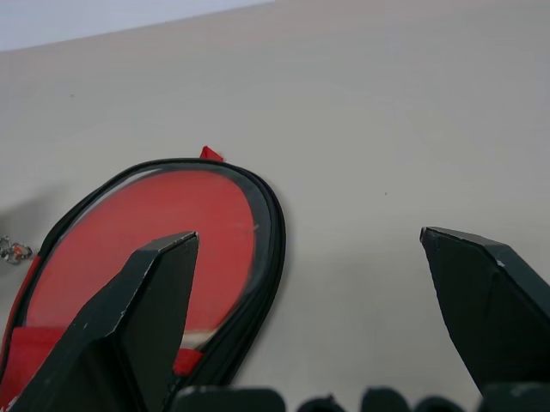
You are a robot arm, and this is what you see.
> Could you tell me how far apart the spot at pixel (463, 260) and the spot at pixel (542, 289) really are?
A string stretched from the spot at pixel (463, 260) to the spot at pixel (542, 289) would measure 0.018 m.
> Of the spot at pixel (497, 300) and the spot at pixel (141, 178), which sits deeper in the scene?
Of the spot at pixel (497, 300) and the spot at pixel (141, 178), the one farther from the camera is the spot at pixel (141, 178).
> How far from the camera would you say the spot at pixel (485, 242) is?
Relative to the camera, the spot at pixel (485, 242) sits at a depth of 0.077 m.
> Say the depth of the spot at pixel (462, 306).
From the lens, the spot at pixel (462, 306) is about 0.080 m away.
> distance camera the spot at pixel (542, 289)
The distance from the camera to the spot at pixel (542, 289) is 0.064 m.
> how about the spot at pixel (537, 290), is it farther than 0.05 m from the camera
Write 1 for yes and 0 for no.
1
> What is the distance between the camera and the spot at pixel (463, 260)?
From the viewpoint of this photo, the spot at pixel (463, 260) is 0.080 m away.
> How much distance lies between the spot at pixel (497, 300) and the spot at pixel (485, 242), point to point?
As the crow flies, the spot at pixel (497, 300) to the spot at pixel (485, 242) is 0.014 m.
